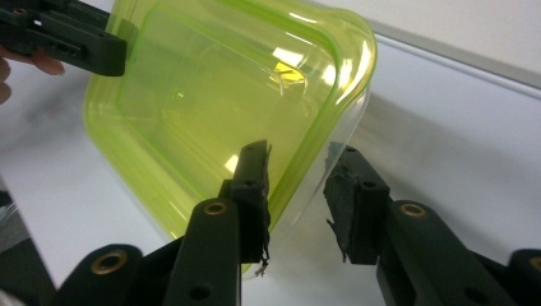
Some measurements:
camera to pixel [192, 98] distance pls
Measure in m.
0.151 m.
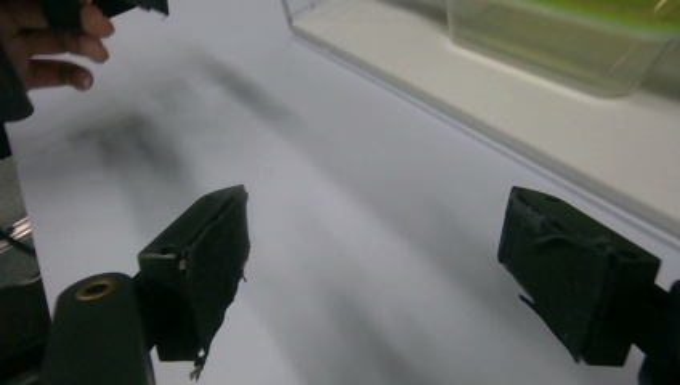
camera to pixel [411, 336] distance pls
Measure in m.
0.156 m.
